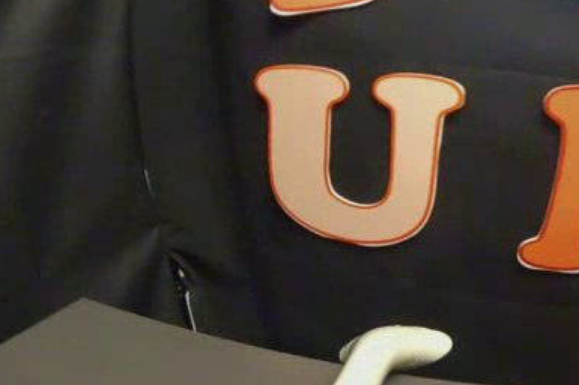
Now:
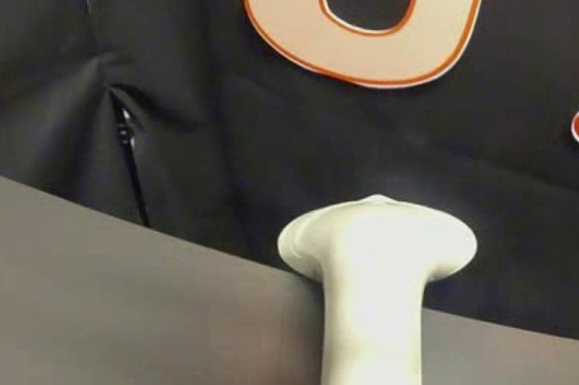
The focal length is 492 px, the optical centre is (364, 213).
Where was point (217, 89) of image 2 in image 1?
[254, 252]
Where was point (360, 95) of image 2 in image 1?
[362, 253]
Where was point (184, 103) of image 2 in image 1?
[228, 264]
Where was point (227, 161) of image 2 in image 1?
[266, 309]
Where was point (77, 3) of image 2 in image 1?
[140, 184]
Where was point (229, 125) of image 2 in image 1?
[266, 280]
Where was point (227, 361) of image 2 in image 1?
out of view
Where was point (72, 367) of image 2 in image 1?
out of view
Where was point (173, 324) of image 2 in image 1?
out of view
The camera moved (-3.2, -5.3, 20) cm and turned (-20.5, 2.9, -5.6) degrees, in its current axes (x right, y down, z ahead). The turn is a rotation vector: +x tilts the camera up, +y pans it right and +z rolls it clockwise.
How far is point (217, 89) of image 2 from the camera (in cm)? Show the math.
In image 1: (254, 252)
Lens distortion: too large to triangulate
Depth by eye ≈ 67.1 cm
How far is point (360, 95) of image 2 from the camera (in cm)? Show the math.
In image 1: (362, 253)
Lens distortion: too large to triangulate
Depth by eye ≈ 59.6 cm
